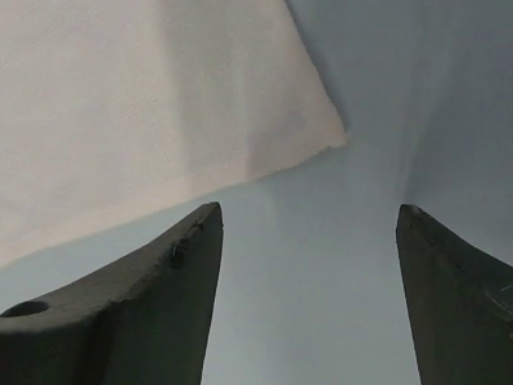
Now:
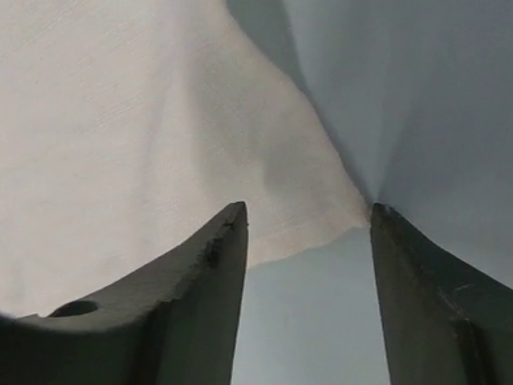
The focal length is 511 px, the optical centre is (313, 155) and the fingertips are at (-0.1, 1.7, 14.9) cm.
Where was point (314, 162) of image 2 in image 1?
[293, 78]
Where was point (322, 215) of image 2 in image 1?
[297, 133]
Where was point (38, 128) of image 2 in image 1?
out of view
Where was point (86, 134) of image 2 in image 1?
[38, 49]
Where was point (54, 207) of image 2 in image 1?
[6, 135]
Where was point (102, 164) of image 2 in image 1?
[58, 82]
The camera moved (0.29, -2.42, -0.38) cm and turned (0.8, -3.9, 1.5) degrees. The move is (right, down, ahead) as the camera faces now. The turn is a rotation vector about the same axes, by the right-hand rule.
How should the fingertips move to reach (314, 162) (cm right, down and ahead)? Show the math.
Same point in image 1: (293, 78)
Lens distortion: small
Corrected for the turn = (293, 78) rotated by (-0.8, 3.9, -1.5) degrees = (326, 85)
Shift in y = 85 - 162 = -77 px
Pixels from centre = 85 - 155 = -70 px
Depth = (focal length · move down - pixels from centre · move ahead) / shift = (511 · (-2.42) - (-70) · (-0.38)) / (-77) = (-1236.62 - 26.6) / (-77) = -1263.22 / (-77) = 16.4 cm
Right of the camera = (x - centre x) · depth / focal length = (314 - 313) · 16.4 / 511 = 0.0 cm
Down from the camera = (y - centre y) · depth / focal length = (162 - 155) · 16.4 / 511 = 0.2 cm
Offset = (right, down, depth) - fingertips = (0.0, 0.2, 16.4) - (-0.1, 1.7, 14.9) = (0.1, -1.5, 1.5) cm
Between the fingers? no
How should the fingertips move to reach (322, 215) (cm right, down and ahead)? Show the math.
Same point in image 1: (297, 133)
Lens distortion: small
Corrected for the turn = (297, 133) rotated by (-0.8, 3.9, -1.5) degrees = (331, 140)
Shift in y = 140 - 215 = -75 px
Pixels from centre = 140 - 155 = -15 px
Depth = (focal length · move down - pixels from centre · move ahead) / shift = (511 · (-2.42) - (-15) · (-0.38)) / (-75) = (-1236.62 - 5.7) / (-75) = -1242.32 / (-75) = 16.6 cm
Right of the camera = (x - centre x) · depth / focal length = (322 - 313) · 16.6 / 511 = 0.3 cm
Down from the camera = (y - centre y) · depth / focal length = (215 - 155) · 16.6 / 511 = 1.9 cm
Offset = (right, down, depth) - fingertips = (0.3, 1.9, 16.6) - (-0.1, 1.7, 14.9) = (0.4, 0.2, 1.7) cm
Between the fingers? maybe
